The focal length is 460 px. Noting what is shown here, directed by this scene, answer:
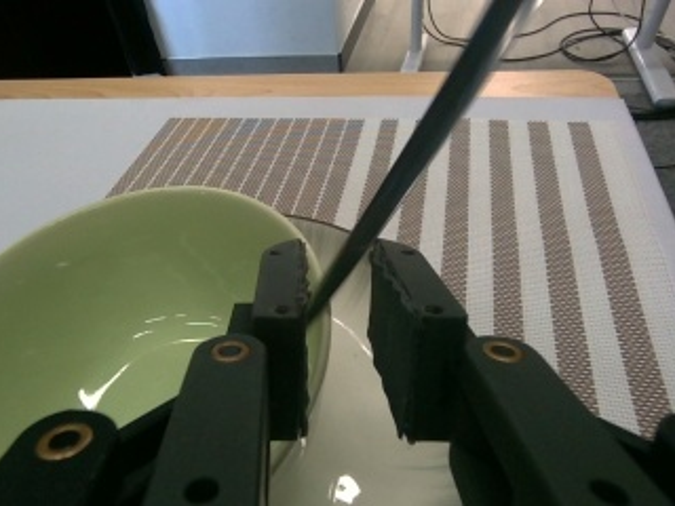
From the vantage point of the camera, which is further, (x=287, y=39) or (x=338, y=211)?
(x=287, y=39)

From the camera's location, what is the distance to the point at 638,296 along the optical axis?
200mm

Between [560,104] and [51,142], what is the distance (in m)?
0.37

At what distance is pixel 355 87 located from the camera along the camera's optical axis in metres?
0.38

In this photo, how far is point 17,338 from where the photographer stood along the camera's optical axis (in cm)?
14.6

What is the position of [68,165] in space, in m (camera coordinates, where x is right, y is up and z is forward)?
(-0.193, 0.063, 0.313)

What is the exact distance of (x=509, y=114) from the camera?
0.991 feet

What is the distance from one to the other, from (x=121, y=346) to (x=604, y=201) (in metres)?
0.24

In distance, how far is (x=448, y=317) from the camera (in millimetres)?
75

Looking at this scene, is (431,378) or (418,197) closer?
(431,378)

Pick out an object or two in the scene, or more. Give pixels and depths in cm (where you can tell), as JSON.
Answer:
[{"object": "spoon handle", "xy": [427, 131]}, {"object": "bowl", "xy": [64, 317], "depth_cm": 15.7}]

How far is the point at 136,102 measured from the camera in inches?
14.56

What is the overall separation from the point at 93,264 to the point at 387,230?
0.14 metres

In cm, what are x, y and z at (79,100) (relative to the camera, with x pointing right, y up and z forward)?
(-23.0, 13.6, 38.6)

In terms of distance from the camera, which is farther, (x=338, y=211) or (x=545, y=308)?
(x=338, y=211)

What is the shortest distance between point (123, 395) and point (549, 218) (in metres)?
0.21

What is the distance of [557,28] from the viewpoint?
1.85 m

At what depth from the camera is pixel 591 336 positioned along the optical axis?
18.9cm
